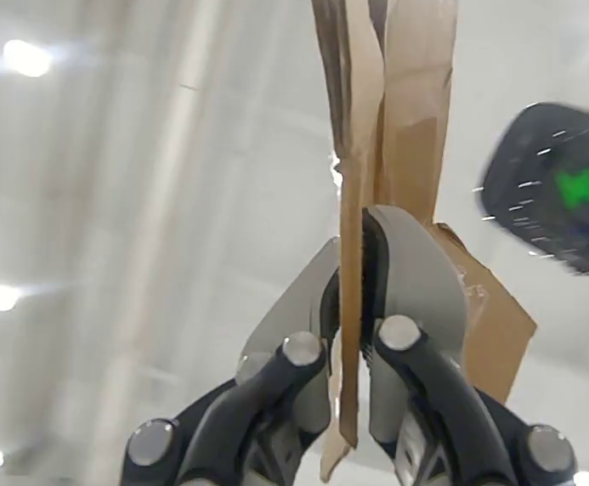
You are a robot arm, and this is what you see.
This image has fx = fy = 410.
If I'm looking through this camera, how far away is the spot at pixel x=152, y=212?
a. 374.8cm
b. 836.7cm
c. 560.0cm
a
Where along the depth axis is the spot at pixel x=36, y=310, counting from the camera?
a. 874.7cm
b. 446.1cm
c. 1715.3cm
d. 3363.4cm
b
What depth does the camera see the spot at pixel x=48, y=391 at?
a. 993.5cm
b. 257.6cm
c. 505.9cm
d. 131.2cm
c
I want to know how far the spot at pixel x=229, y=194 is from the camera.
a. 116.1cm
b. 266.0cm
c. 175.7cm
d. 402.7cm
d
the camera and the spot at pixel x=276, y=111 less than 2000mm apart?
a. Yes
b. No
b
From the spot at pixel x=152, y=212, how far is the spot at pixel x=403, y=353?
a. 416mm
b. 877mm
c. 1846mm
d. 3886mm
d
